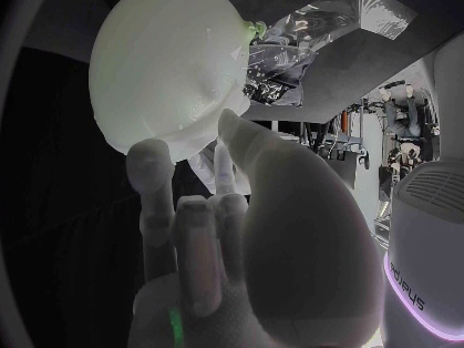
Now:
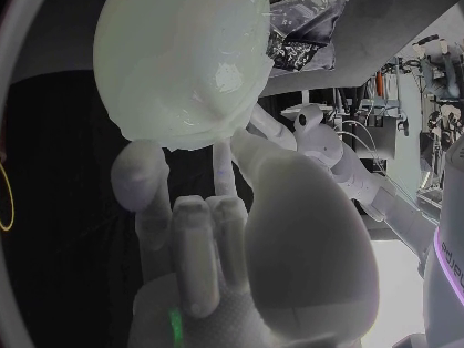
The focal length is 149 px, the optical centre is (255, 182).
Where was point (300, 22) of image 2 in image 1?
[274, 65]
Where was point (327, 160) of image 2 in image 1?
hidden
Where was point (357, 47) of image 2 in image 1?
[323, 90]
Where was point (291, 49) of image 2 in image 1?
[265, 85]
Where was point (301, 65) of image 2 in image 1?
[272, 100]
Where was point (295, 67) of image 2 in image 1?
[266, 100]
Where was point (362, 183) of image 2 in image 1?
hidden
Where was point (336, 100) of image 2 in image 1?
[302, 132]
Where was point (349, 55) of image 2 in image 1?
[316, 97]
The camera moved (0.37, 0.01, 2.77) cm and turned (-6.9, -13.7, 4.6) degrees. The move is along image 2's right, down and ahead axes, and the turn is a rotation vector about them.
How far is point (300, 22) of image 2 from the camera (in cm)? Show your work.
In image 1: (274, 65)
Lens distortion: too large to triangulate
Estimated depth ≈ 19.0 cm
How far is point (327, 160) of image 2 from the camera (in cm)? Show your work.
In image 1: hidden, so can't triangulate
Estimated depth ≈ 27.3 cm
